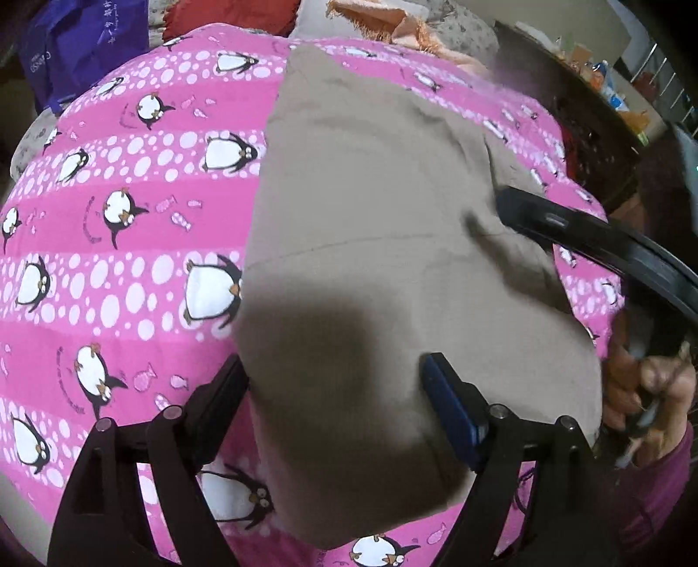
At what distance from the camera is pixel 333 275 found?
0.403ft

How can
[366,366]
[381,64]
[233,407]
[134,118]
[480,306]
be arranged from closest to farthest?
[233,407]
[366,366]
[480,306]
[134,118]
[381,64]

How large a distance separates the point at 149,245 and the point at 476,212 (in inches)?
9.33

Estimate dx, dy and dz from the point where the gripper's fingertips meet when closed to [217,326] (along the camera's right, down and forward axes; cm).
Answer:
(-7.6, -0.9, 2.9)

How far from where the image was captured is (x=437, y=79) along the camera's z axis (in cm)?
31.8

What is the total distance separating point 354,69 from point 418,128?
0.667 ft

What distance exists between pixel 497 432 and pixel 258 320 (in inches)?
4.01

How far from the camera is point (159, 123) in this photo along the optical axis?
0.651ft

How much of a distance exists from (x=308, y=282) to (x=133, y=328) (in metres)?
0.131

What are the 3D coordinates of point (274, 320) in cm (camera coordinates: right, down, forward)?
(-2.7, 1.5, 11.4)

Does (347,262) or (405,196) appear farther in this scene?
(405,196)

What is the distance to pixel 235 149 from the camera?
21.4cm

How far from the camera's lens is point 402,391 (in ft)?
0.354

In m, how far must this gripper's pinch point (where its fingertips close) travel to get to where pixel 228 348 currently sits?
0.072

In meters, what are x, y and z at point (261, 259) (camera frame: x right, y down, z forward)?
(-0.036, -0.013, 0.125)

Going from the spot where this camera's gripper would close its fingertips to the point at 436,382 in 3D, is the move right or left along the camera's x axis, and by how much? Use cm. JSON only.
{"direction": "right", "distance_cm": 4.0}

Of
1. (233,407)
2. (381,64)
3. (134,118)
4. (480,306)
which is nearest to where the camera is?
(233,407)

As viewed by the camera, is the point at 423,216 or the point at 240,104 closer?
the point at 423,216

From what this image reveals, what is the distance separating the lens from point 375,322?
0.382 feet

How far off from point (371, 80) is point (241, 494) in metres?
0.315

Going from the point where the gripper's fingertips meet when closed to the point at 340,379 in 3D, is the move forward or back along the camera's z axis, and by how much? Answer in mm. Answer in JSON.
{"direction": "back", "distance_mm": 24}

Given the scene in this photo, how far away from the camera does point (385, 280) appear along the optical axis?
125 mm

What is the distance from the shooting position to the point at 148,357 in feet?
0.461

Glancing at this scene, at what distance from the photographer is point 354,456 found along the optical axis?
0.318ft

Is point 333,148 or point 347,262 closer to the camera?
point 347,262

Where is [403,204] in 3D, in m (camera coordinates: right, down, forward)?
(0.038, -0.046, 0.145)

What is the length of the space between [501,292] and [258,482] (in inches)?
7.53
